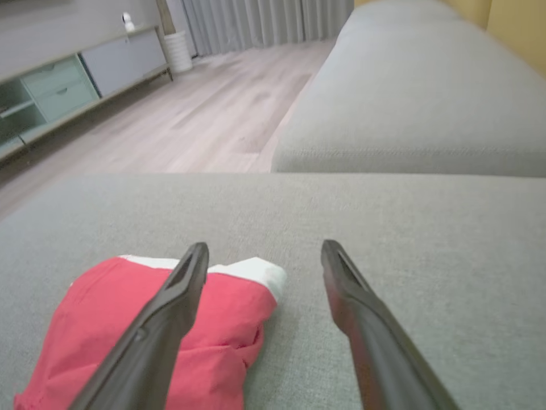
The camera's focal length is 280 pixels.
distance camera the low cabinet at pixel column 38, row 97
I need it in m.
1.72 m
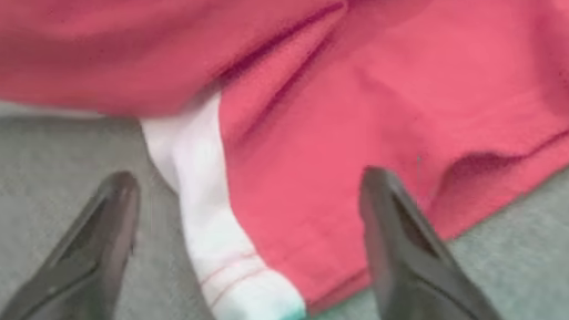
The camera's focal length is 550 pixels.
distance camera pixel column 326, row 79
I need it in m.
0.17 m
